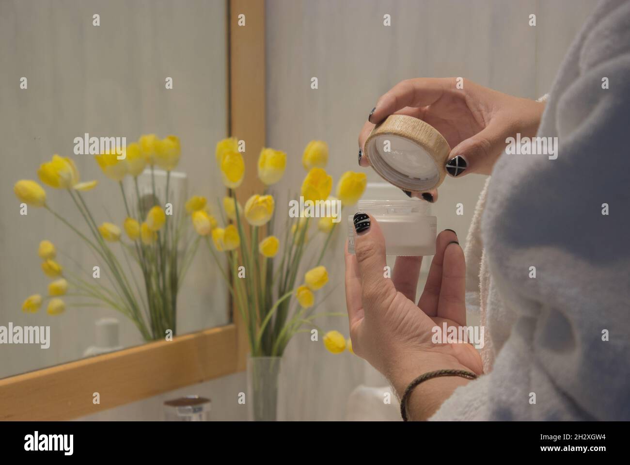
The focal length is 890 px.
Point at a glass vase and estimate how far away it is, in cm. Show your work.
Pixel: (264, 388)
Edge pixels: (263, 421), (264, 357)
Apparent size = sqrt((264 - 263)**2 + (421 - 357)**2) = 64 px
Real size ~ 7.8 cm
Distance from the camera = focal length * real size / apparent size = 890 * 7.8 / 64 = 108.5 cm
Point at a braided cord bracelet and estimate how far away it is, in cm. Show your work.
Pixel: (424, 378)
Edge pixels: (400, 401), (469, 371)
Apparent size = sqrt((469 - 400)**2 + (401 - 371)**2) = 75 px
Real size ~ 5.2 cm
Distance from the camera = focal length * real size / apparent size = 890 * 5.2 / 75 = 61.7 cm
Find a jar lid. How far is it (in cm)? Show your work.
Pixel: (407, 153)
Edge pixels: (371, 130), (445, 176)
Apparent size = sqrt((445 - 371)**2 + (176 - 130)**2) = 87 px
Real size ~ 7.1 cm
Distance from the camera = focal length * real size / apparent size = 890 * 7.1 / 87 = 72.6 cm
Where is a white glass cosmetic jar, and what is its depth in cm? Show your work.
Pixel: (400, 226)
Edge pixels: (350, 215), (436, 233)
Apparent size = sqrt((436 - 350)**2 + (233 - 215)**2) = 88 px
Real size ~ 7.6 cm
Distance from the camera = focal length * real size / apparent size = 890 * 7.6 / 88 = 76.9 cm
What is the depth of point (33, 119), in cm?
89.0
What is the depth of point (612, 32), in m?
0.51
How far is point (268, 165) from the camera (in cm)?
104.0
